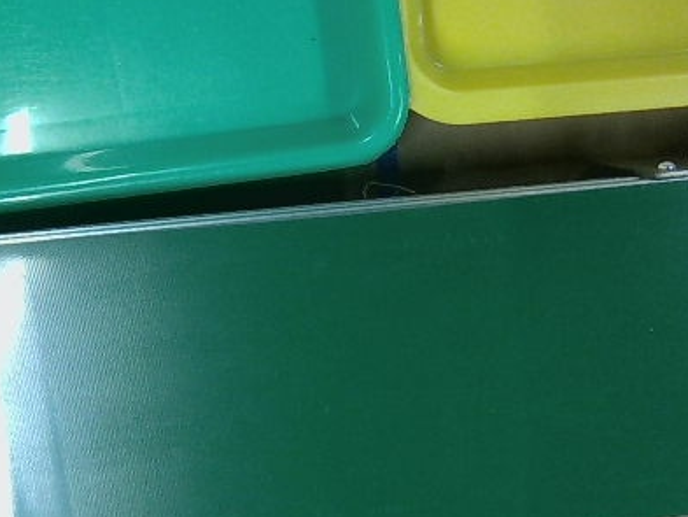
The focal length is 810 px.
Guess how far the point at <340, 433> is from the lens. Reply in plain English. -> Maybe 337 millimeters.
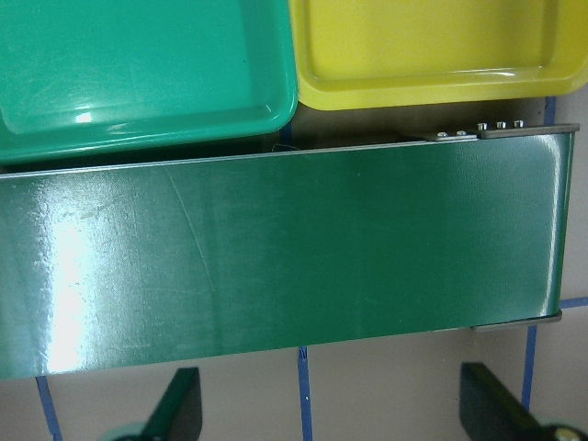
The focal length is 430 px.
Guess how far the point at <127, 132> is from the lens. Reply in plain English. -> Maybe 328 millimeters.
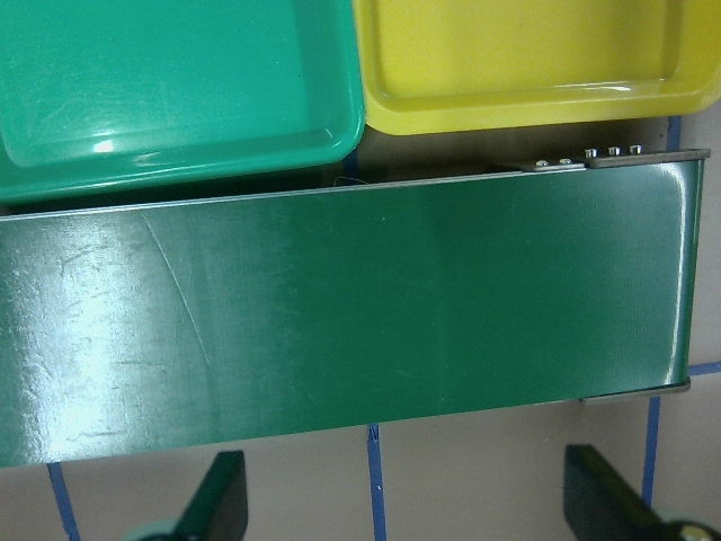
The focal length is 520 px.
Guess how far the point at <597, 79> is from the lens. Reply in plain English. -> Maybe 359 millimeters.
